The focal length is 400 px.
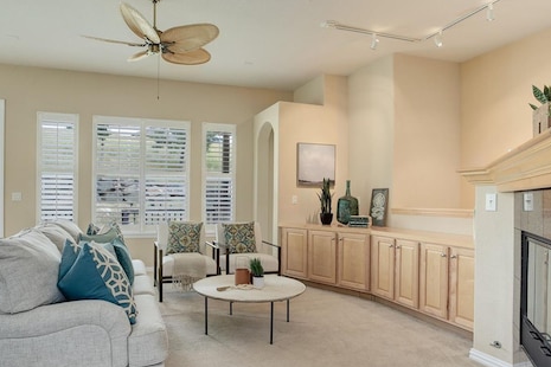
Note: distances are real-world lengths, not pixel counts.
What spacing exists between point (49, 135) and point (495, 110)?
5.92 metres

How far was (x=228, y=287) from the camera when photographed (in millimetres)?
3421

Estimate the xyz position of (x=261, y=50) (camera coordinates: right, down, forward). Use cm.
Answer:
(-18, -164, 496)

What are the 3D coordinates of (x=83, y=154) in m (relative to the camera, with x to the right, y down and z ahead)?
(-2.80, -0.42, 5.68)

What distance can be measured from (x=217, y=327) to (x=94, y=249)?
5.48ft

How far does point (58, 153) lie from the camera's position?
5578 mm

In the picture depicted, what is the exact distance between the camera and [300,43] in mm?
4755

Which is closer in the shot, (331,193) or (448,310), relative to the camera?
(448,310)

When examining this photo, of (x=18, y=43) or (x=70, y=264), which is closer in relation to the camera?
(x=70, y=264)

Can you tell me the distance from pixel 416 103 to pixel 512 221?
288cm

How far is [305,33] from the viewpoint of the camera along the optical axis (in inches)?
176

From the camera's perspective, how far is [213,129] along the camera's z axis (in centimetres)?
641

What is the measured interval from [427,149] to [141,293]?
4.01 metres

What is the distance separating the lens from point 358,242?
15.7 feet

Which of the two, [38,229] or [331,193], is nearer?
[38,229]

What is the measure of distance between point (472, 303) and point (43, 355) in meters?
3.11

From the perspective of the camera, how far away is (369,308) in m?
4.34

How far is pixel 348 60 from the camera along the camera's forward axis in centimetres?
541

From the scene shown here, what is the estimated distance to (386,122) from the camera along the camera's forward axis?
208 inches

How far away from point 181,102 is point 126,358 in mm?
4834

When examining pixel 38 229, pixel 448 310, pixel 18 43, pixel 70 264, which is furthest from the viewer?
pixel 18 43

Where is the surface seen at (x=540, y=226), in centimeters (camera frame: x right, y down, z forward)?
(138, 23, 214)

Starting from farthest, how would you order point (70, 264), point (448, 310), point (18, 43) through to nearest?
point (18, 43), point (448, 310), point (70, 264)
